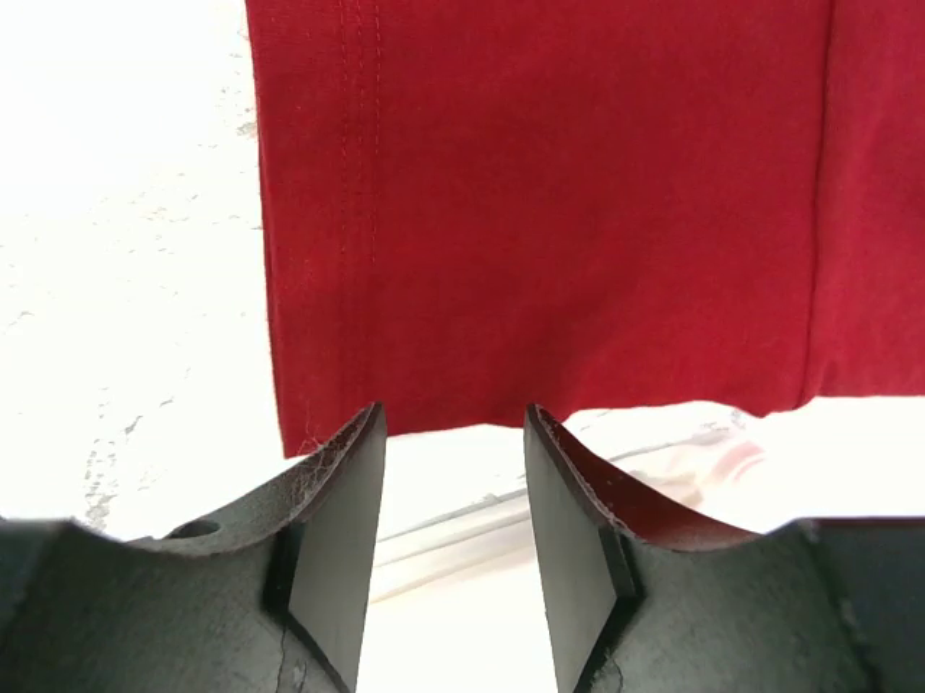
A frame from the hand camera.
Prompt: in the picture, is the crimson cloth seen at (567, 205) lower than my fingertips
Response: No.

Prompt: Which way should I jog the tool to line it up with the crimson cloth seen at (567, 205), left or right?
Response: Relative to the end effector, the crimson cloth seen at (567, 205) falls on the right.

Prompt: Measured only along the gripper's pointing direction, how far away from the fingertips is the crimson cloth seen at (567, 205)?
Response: Along the gripper's pointing direction, the crimson cloth seen at (567, 205) lies ahead of the fingertips by 4.3 centimetres.

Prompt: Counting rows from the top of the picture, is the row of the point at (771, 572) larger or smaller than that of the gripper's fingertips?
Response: The row number is larger for the point at (771, 572).

